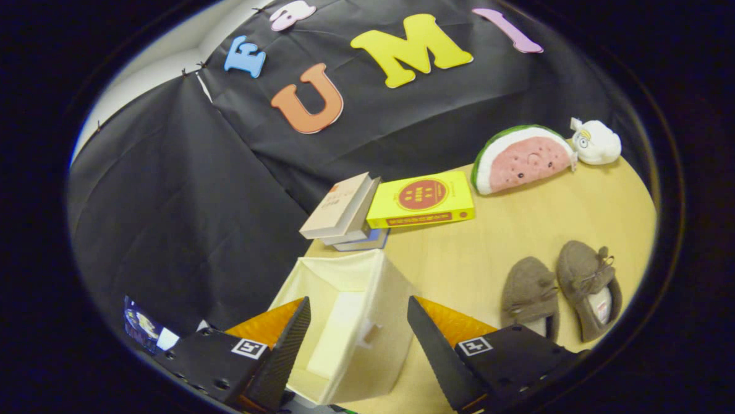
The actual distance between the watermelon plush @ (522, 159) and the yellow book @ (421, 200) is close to 29.3 centimeters.
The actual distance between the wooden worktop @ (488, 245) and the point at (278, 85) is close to 104.4 centimeters.
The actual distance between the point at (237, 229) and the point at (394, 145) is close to 85.2 centimeters.
